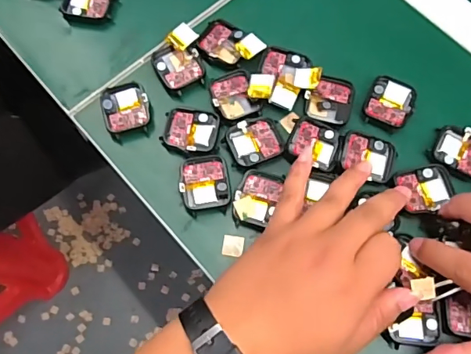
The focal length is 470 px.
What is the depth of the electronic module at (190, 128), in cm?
38.2
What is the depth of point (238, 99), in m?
0.389
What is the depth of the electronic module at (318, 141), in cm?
37.4
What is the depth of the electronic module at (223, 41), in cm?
40.7
